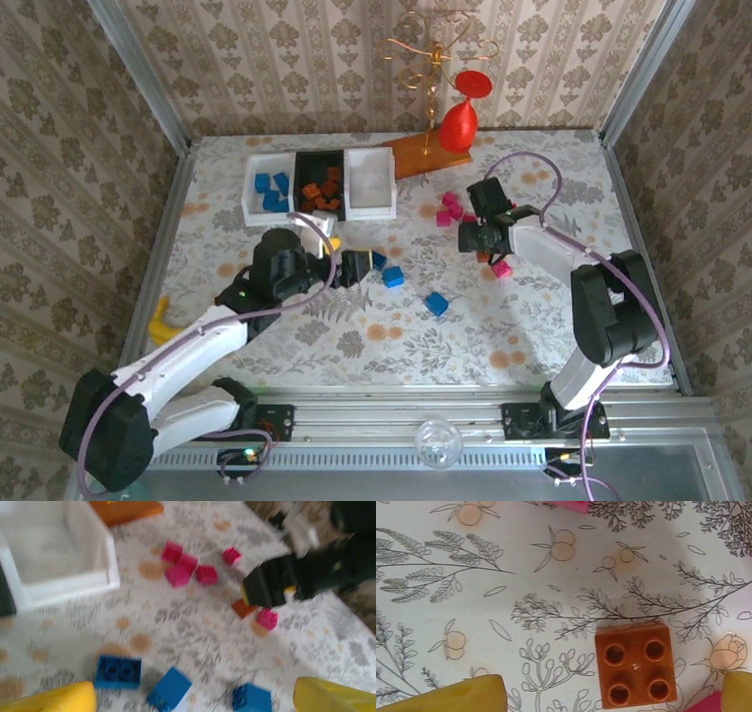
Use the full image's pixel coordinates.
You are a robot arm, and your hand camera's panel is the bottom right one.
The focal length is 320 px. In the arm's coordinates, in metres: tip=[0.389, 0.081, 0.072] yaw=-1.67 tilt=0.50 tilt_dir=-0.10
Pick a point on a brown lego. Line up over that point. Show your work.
Brown lego: at (635, 664)
Spot straight below the gripper: (613, 661)
Offset right in the picture ≈ 0.008 m
Offset up in the picture ≈ -0.002 m
Picture right, in the arm's axes = (cos(yaw), sin(yaw)) = (cos(-1.67), sin(-1.67)) = (-0.099, -0.995)
Picture up, in the arm's axes = (-sin(yaw), cos(yaw)) = (0.995, -0.099)
Move = offset right × picture right + offset up × picture up = 0.008 × (-0.099, -0.995) + (-0.002) × (0.995, -0.099) = (-0.003, -0.008) m
Target = tip + move = (0.389, 0.081) + (-0.003, -0.008) = (0.386, 0.073) m
Distance to move = √((-0.003)² + (-0.008)²) = 0.009 m
Lined up before the move (within 0.02 m)? 0.009 < 0.02, so yes
